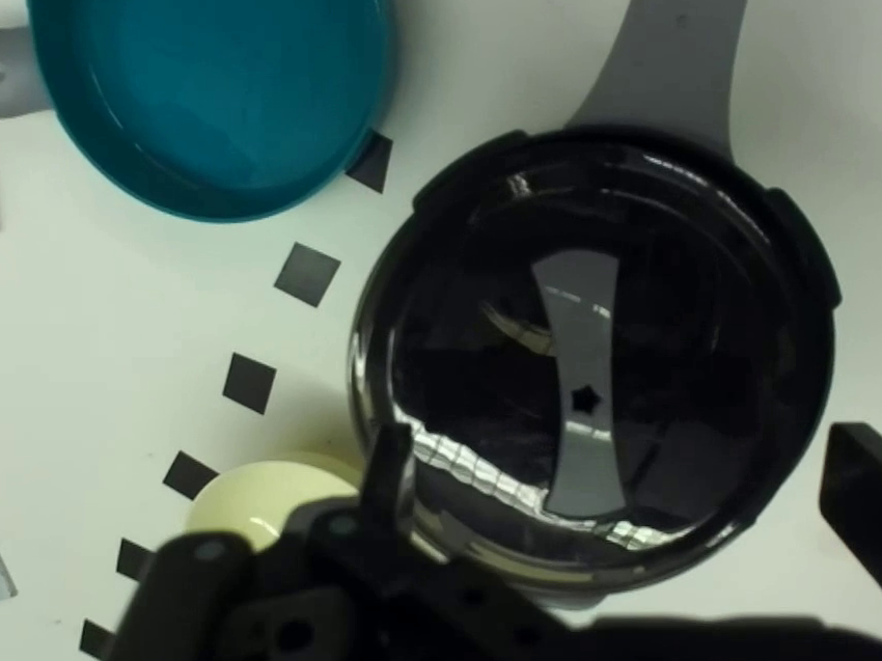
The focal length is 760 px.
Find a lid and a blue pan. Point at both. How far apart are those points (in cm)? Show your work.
Lid: pixel (485, 410), depth ≈ 18.3 cm
Blue pan: pixel (216, 88), depth ≈ 25.6 cm
Offset in the image plane ≈ 13.5 cm
Depth offset = 25.6 - 18.3 = 7.3 cm
Straight-line distance = √(offset in the image plane² + depth offset²) = √(13.5² + 7.3²) = 15.3 cm
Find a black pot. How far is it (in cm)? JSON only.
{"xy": [672, 59], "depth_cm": 16.7}
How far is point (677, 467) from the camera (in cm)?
18.1
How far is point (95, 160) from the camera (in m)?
0.246
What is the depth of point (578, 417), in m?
0.180
